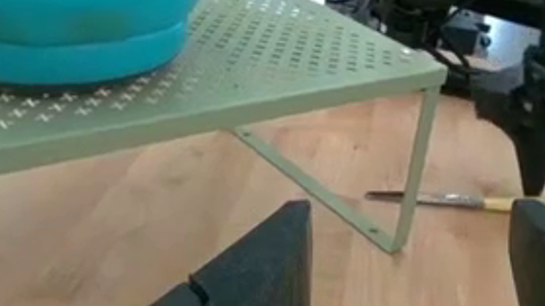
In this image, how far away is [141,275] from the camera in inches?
16.53

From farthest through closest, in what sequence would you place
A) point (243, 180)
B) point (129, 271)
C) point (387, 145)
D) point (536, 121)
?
point (387, 145) → point (243, 180) → point (536, 121) → point (129, 271)

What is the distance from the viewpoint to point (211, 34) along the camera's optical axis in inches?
15.09

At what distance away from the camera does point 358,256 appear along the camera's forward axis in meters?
0.463

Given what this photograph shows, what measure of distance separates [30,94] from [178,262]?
185 millimetres

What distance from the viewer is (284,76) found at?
1.125 feet

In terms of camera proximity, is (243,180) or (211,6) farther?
(243,180)

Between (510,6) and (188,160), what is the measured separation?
78.0 cm

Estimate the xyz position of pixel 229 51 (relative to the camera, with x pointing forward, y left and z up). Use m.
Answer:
(0.362, 0.023, 0.058)

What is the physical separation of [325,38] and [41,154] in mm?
209

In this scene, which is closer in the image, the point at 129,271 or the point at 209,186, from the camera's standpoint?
the point at 129,271

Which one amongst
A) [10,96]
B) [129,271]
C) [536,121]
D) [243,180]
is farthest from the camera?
[243,180]

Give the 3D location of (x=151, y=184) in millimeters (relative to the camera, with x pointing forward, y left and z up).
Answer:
(510, 92, -23)

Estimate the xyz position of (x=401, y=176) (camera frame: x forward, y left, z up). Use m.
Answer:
(0.573, -0.119, -0.021)

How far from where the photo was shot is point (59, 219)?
46.1 cm

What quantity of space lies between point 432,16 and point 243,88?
0.505 metres

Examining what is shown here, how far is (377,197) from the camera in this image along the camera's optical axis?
53.6 centimetres

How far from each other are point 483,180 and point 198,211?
27.4 centimetres

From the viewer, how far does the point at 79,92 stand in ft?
0.955

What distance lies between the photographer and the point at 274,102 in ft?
1.047

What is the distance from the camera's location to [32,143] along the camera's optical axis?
0.253 m

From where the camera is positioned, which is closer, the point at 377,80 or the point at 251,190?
the point at 377,80

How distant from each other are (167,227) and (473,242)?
0.779ft
